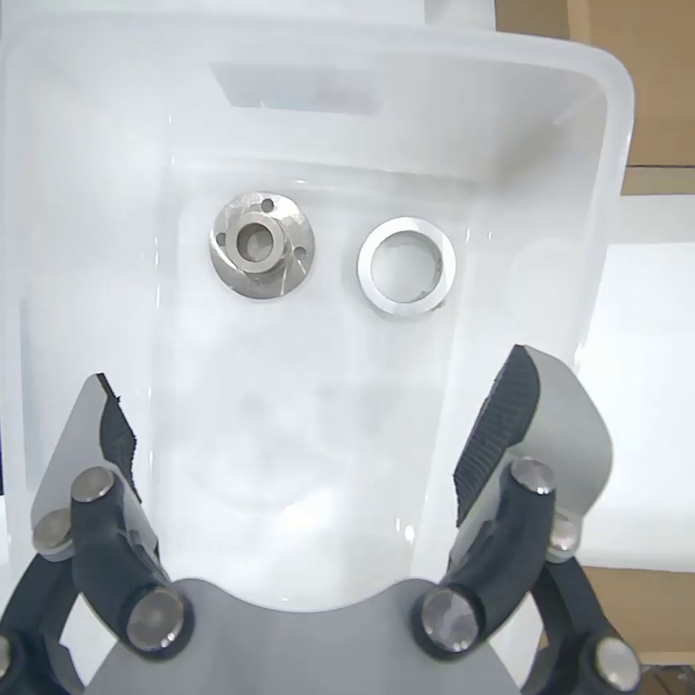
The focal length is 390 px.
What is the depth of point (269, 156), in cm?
21.1
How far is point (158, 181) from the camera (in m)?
0.218
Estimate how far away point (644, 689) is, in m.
0.225
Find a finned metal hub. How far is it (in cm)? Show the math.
Position in the image: (263, 243)
Edges: (261, 192), (261, 299)
Apparent size = 299 - 192 = 107 px
Actual size ~ 5.9 cm
Depth = focal length * actual size / apparent size = 390 * 5.9 / 107 = 21.5 cm
